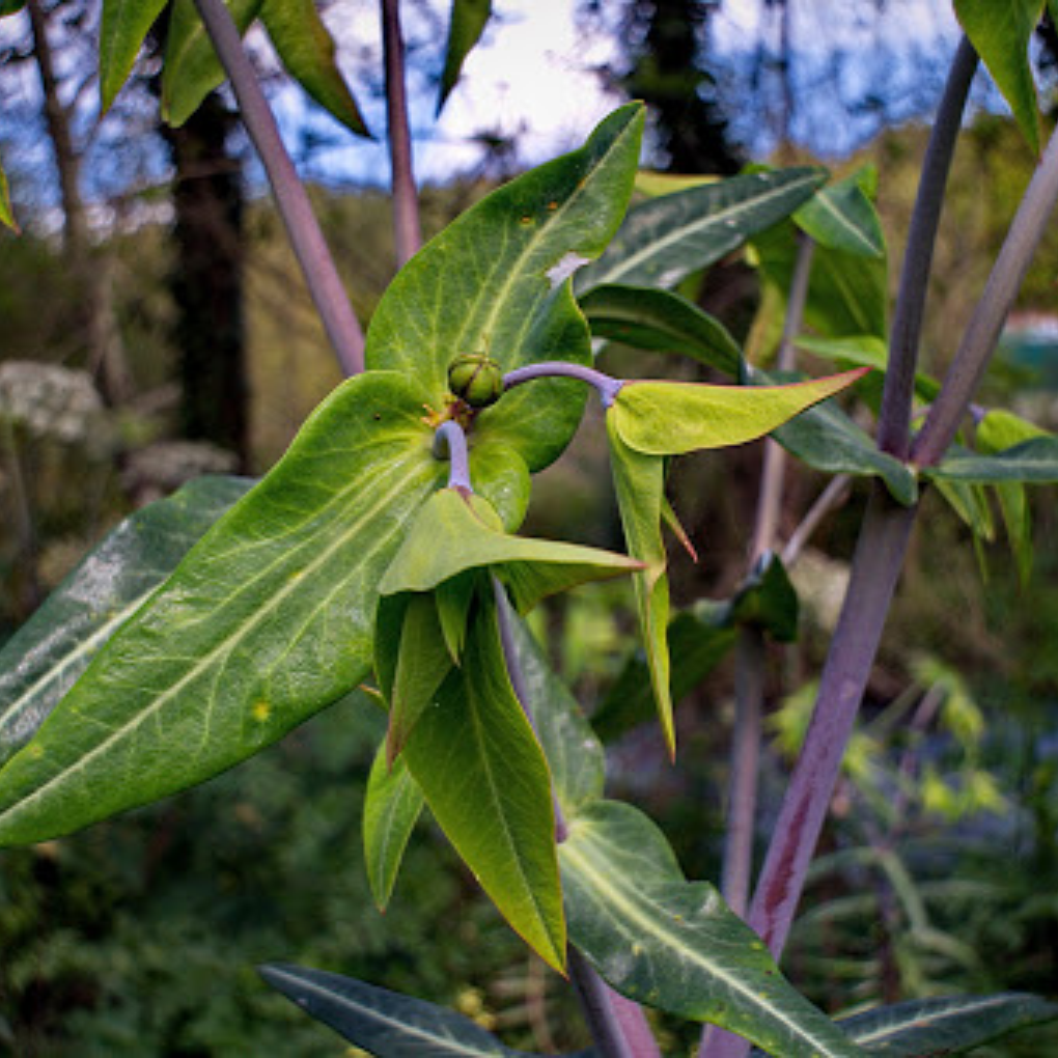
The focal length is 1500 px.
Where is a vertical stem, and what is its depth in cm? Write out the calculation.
Position in the image: (922, 256)
Edge pixels: (885, 449), (963, 38)
Apparent span = sqrt((963 - 885)^2 + (449 - 38)^2) = 418 px
True span: about 6.9 cm
Depth = focal length * true span / apparent span = 1500 * 6.9 / 418 = 24.8 cm
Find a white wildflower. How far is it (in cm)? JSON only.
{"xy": [35, 399], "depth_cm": 98.0}
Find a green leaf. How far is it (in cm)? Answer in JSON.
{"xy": [228, 630], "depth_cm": 19.4}
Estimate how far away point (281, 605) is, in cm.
19.6
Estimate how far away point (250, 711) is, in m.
0.19
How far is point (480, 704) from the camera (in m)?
0.19
